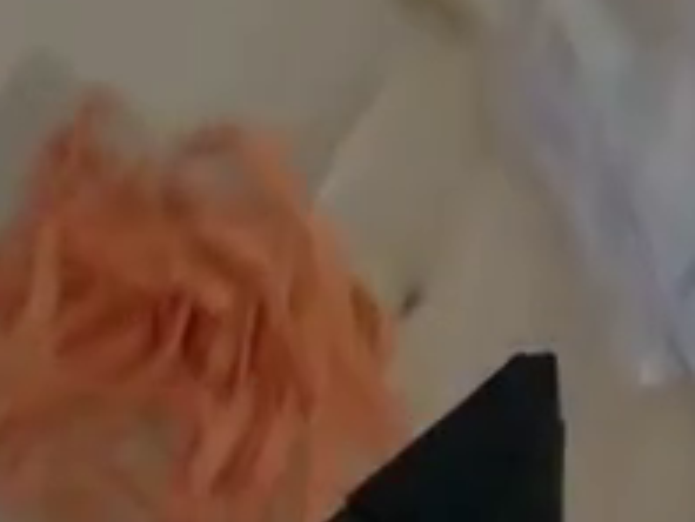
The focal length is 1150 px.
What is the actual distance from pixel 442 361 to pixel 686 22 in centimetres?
16.2

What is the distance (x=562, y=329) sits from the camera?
33.9cm

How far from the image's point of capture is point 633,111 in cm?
37.5

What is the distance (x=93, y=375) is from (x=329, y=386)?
0.06 meters

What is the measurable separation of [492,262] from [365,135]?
0.176ft

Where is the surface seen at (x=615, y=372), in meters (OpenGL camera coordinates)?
(0.080, -0.034, -0.338)

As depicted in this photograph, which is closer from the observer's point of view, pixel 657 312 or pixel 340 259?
pixel 340 259

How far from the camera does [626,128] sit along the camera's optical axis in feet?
1.22

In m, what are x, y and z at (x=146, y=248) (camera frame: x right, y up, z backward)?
(-0.047, 0.003, -0.296)

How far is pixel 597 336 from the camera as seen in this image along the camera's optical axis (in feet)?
1.12

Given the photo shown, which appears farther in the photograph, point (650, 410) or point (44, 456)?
point (650, 410)

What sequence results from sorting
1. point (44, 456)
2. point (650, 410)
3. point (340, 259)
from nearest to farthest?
point (44, 456)
point (340, 259)
point (650, 410)

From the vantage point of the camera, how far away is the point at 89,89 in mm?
334

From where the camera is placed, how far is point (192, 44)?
347 mm

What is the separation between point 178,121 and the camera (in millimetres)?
336

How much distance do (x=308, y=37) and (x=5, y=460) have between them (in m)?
0.15

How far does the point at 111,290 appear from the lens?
295 mm

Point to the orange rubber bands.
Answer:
[107, 350]
